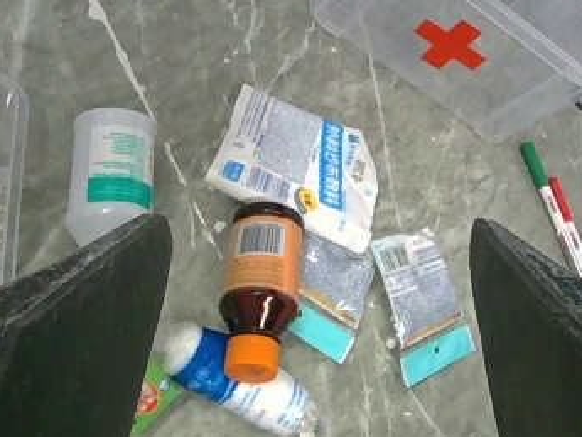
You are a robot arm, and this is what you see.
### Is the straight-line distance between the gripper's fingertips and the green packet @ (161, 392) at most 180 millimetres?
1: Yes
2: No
2

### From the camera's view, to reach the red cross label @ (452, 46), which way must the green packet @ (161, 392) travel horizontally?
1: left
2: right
2

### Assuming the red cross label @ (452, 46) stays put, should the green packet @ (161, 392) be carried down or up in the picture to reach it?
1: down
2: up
2

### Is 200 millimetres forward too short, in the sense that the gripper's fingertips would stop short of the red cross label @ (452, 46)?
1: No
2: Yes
2

